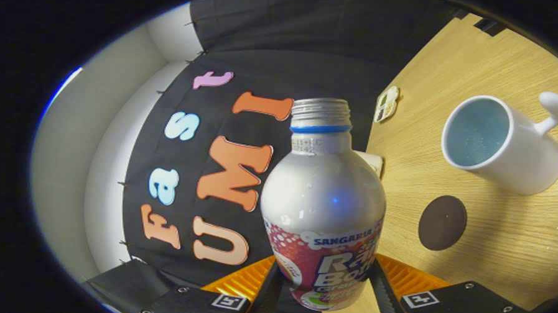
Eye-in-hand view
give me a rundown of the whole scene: A fisheye view shows a gripper with orange fingers holding a silver Sangaria bottle with no cap on. On the right is a light wood table with a white mug that's pale blue inside and a dark round coaster-like disc. On the left, a black cloth backdrop has colorful letters spelling "Fast UMI".
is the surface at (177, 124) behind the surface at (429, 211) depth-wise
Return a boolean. True
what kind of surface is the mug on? A light wood tabletop.
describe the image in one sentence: A gripper holds a silver metal bottle with a red label over a light wood table with a white mug on it, next to a black cloth backdrop with colorful letters.
